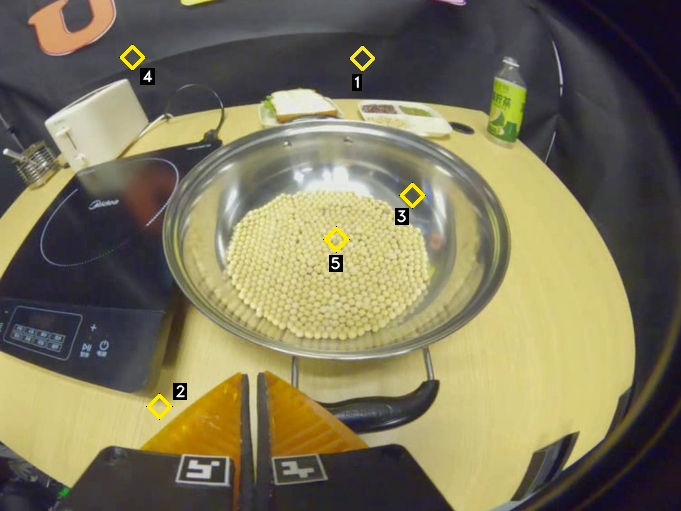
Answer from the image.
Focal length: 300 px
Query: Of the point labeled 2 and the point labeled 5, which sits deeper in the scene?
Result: The point labeled 5.
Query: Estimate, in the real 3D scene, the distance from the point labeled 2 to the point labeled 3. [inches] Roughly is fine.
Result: 12 inches.
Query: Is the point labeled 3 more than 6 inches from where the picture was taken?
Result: Yep.
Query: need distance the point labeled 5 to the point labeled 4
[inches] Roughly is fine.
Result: 30 inches.
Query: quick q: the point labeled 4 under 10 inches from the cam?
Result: Nope.
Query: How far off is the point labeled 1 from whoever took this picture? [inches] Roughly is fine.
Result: 23 inches.
